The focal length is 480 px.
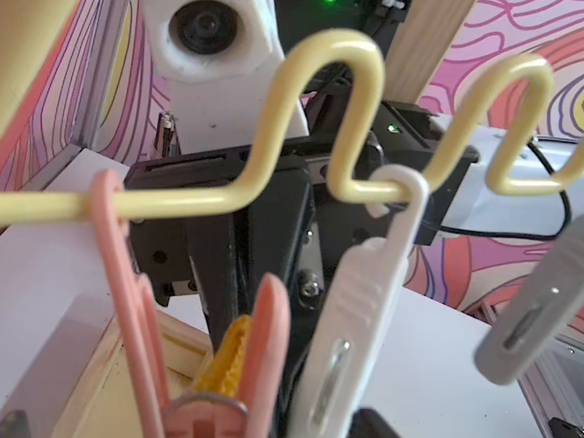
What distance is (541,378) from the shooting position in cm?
79.9

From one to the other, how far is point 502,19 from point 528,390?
0.47 metres

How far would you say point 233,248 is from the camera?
16.0cm

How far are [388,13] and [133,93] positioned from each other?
22.57 inches

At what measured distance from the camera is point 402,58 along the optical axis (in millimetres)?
327

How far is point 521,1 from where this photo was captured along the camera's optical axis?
669 millimetres

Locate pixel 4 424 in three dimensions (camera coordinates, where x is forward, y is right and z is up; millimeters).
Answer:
(82, -52, -35)

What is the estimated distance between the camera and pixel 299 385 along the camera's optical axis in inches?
5.53

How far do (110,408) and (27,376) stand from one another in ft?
0.26

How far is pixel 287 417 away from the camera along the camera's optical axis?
5.56 inches

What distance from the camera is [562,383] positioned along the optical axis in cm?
81.4

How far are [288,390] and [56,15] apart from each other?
11.5cm

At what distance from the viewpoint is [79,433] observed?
0.39m

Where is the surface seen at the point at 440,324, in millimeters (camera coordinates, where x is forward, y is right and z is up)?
(789, 206, -140)

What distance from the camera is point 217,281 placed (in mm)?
159

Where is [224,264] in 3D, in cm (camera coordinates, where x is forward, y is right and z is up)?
(15.9, -2.3, -1.4)
